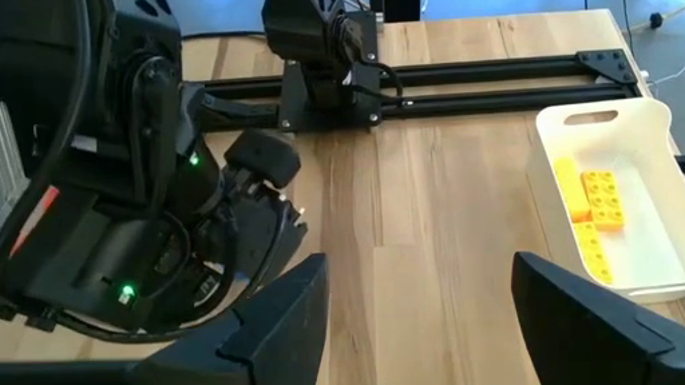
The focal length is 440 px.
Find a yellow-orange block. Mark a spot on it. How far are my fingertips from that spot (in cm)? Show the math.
Where the fingertips would meet: pixel (425, 269), depth ≈ 10.9 cm
Yellow-orange block: pixel (577, 193), depth ≈ 44.6 cm
Forward = object depth - fingertip depth = 44.6 - 10.9 = 33.7 cm
Right of the fingertips ≈ 18.9 cm
Down from the fingertips ≈ -2.1 cm
Total distance = sqrt(forward^2 + right^2 + down^2) = sqrt(33.7^2 + 18.9^2 + (-2.1)^2) = 38.7 cm
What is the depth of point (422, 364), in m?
0.399
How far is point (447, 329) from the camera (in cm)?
41.5
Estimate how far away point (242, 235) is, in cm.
27.9
